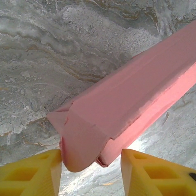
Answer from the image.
Say whether the box at (132,102) is less than 10 centimeters from the pincer tips. yes
